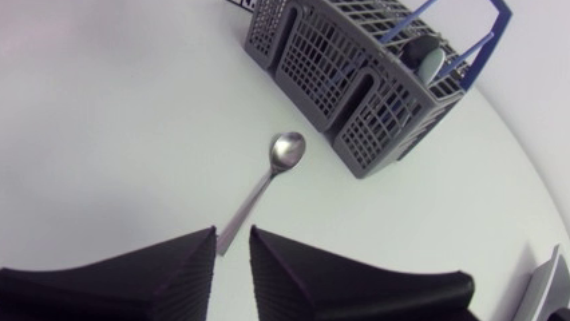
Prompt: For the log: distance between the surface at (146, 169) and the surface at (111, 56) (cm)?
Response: About 15.3 centimetres.

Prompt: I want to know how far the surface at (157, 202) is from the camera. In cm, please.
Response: Somewhere near 21.7 centimetres.

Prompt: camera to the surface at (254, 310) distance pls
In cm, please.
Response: About 19.9 centimetres.

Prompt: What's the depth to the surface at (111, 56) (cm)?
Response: Around 28.0 centimetres.

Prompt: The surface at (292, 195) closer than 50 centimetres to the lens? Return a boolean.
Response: true

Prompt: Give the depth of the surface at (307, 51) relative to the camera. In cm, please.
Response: Depth: 28.4 centimetres.

